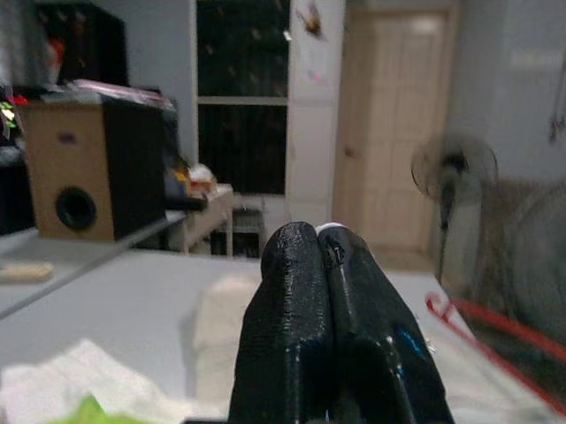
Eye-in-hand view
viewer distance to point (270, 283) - 72 millimetres.
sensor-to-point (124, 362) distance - 438 millimetres.
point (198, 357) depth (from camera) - 453 millimetres.
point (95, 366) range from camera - 418 millimetres.
